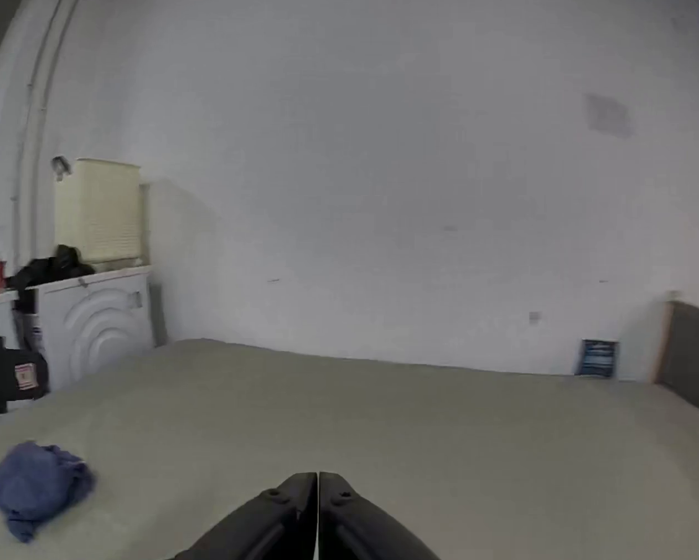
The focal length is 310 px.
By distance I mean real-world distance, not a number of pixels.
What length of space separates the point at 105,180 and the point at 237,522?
1499mm

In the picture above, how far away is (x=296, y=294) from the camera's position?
1.192 metres

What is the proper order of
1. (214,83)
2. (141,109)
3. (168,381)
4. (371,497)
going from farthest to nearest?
1. (141,109)
2. (214,83)
3. (168,381)
4. (371,497)

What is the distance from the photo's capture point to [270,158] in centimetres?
117.4

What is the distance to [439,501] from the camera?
1.289ft

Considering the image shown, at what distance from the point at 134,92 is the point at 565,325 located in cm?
233.3

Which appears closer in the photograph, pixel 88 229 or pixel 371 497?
pixel 371 497

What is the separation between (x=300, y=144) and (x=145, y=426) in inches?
41.91

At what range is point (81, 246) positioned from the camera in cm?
94.2

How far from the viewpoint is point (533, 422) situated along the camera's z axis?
2.037ft

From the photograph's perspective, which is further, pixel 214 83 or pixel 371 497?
pixel 214 83

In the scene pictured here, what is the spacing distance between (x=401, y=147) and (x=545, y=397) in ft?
3.017

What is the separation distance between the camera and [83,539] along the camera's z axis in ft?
0.725

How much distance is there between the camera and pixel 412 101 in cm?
103.1

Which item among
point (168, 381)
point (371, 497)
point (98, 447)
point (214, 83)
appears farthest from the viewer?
point (214, 83)

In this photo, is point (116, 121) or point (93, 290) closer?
point (93, 290)

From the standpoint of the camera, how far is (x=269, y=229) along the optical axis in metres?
1.201

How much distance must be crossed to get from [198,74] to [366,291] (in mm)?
1295

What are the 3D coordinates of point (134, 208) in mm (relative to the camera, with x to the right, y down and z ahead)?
(-981, -378, 1233)

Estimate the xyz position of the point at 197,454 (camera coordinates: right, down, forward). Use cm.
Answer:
(-28.4, 32.0, 47.8)

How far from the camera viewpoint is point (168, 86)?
1263 mm

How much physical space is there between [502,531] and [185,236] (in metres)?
1.496

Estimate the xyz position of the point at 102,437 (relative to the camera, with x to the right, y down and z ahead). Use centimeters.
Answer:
(-53.6, 32.0, 47.5)
